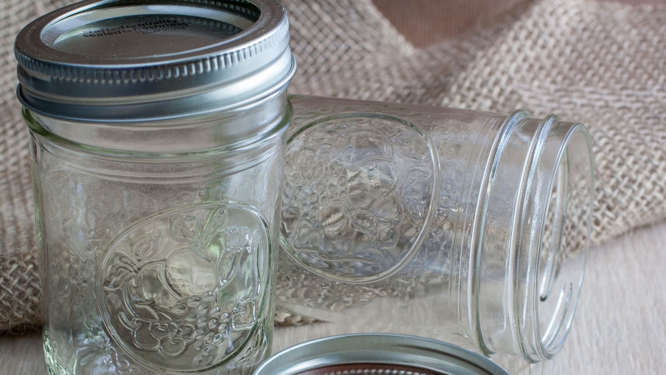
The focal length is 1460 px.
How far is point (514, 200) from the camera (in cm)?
41.2
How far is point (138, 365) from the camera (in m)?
0.402
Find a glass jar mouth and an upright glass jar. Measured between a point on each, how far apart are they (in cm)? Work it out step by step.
Glass jar mouth: pixel (531, 236), depth ≈ 41.6 cm
Upright glass jar: pixel (158, 197), depth ≈ 38.4 cm
Offset across the image ≈ 10.4 cm
Depth offset = 41.6 − 38.4 = 3.2 cm
Total distance = √(offset across the image² + depth offset²) = √(10.4² + 3.2²) = 10.9 cm
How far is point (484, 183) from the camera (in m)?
0.416
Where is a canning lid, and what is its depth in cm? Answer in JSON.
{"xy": [154, 55], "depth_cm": 35.7}
